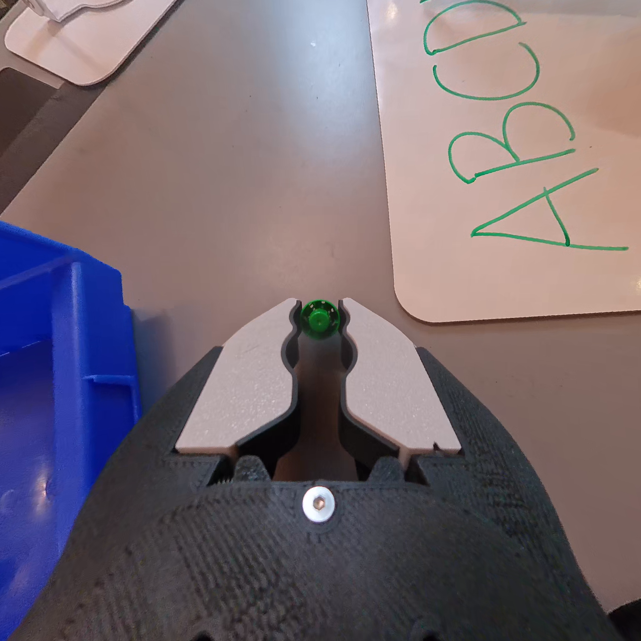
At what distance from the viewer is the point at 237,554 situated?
44 mm

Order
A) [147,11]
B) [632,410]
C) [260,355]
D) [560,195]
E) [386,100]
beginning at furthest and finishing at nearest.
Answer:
[147,11], [386,100], [560,195], [632,410], [260,355]

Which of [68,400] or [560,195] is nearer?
[68,400]

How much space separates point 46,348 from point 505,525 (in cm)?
25.0

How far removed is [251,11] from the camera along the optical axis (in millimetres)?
222

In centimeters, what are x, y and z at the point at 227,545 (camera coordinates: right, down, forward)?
(-1.5, 3.7, 4.5)

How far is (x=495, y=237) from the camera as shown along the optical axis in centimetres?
14.6

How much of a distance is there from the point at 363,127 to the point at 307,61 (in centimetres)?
7.7

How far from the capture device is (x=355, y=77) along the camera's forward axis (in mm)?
187

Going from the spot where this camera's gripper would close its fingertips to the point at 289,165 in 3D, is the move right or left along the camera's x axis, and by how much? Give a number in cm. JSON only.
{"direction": "left", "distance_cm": 2.1}

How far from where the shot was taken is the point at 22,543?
15.0 centimetres

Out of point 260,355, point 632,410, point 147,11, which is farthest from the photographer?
point 147,11

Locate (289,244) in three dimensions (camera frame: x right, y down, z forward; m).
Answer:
(-0.019, -0.048, 0.168)

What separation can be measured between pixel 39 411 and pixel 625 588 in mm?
305

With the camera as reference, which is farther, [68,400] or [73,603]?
[68,400]

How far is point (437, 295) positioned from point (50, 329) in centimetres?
23.4

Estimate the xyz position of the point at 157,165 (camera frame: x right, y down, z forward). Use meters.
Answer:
(-0.122, -0.116, 0.201)

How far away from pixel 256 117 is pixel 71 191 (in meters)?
0.156

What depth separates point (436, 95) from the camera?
172 mm

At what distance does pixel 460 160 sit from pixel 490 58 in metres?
0.077

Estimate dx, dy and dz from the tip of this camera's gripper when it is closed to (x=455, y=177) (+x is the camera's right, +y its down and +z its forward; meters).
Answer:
(0.080, -0.075, 0.013)

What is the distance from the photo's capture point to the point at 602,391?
0.401 ft

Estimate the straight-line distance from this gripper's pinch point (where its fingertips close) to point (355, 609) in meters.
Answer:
0.117

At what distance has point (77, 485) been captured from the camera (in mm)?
101

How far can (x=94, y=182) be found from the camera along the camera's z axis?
0.683 ft

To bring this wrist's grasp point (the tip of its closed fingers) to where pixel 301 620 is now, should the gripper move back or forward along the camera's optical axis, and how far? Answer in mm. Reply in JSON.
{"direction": "back", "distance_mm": 107}

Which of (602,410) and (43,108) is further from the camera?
(43,108)
